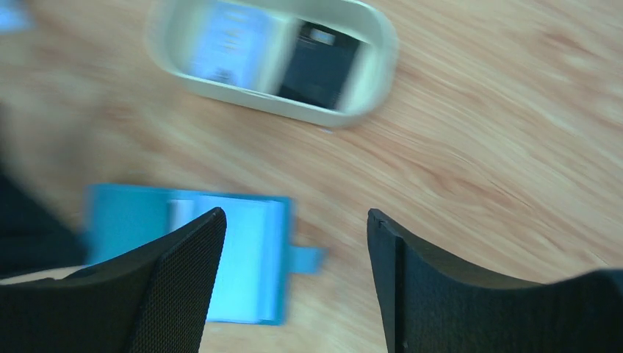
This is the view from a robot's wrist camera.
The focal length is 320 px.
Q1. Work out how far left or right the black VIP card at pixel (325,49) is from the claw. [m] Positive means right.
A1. 0.021

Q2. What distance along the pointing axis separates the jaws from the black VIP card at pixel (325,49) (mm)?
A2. 189

